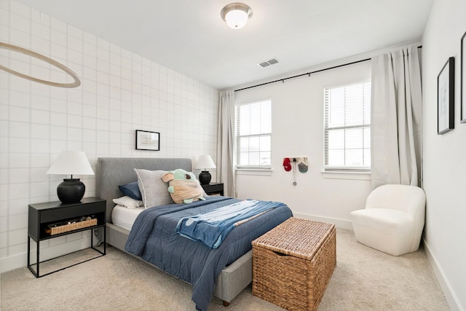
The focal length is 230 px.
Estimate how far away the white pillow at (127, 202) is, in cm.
281.2
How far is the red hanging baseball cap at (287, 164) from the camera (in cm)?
410.2
